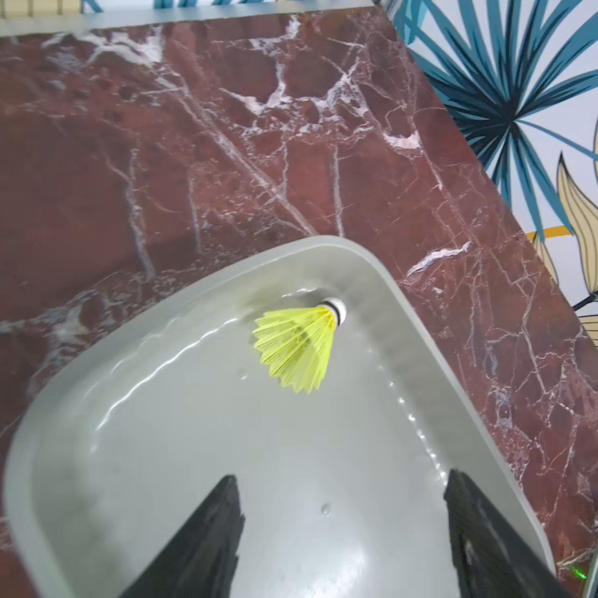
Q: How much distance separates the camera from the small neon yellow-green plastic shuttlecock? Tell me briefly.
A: 10.8 inches from the camera.
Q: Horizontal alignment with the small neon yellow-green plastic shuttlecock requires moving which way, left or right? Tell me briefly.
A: Looks like left.
